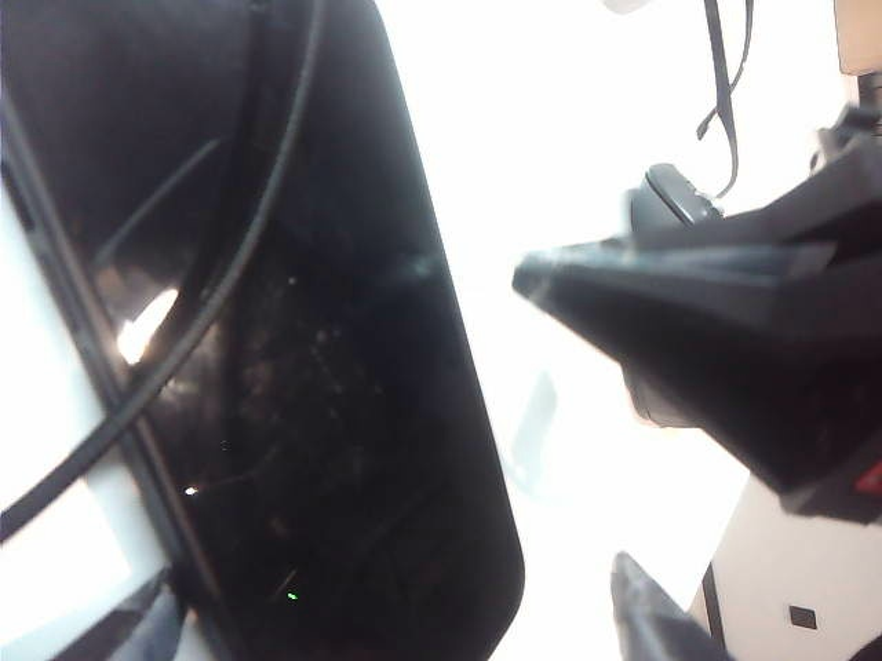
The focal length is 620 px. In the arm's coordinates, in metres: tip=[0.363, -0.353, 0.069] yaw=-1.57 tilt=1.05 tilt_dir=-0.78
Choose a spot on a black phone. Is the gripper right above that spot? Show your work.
Black phone: pixel (313, 462)
Going straight down, the gripper lands at: (271, 554)
Error right in the picture ≈ 0.008 m
Error up in the picture ≈ 0.017 m
Picture right, in the arm's axes = (cos(yaw), sin(yaw)) = (cos(-1.57), sin(-1.57)) = (0.001, -1.000)
Picture up, in the arm's axes = (-sin(yaw), cos(yaw)) = (1.000, 0.001)
Move = error right × picture right + error up × picture up = 0.008 × (0.001, -1.000) + 0.017 × (1.000, 0.001) = (0.017, -0.008) m
Goal = tip + move = (0.363, -0.353) + (0.017, -0.008) = (0.380, -0.361) m
Length of the move = √(0.017² + (-0.008)²) = 0.019 m
Lined up (within 0.02 m)? 0.019 < 0.02, so yes
